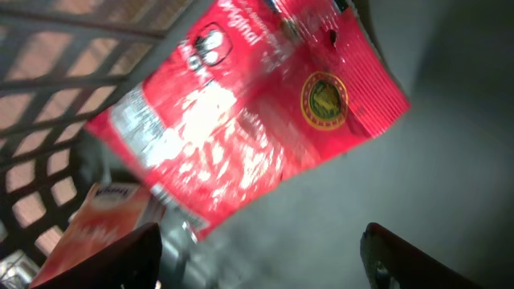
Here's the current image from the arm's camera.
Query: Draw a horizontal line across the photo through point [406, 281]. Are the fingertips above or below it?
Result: above
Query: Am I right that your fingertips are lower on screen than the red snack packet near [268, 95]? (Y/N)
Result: Y
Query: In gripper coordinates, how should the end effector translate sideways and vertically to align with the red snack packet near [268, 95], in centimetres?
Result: right: 0.5, up: 3.9
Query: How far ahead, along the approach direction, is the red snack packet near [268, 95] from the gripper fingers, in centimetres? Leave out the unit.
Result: 4.9
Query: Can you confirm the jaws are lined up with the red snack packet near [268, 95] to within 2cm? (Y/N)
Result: N
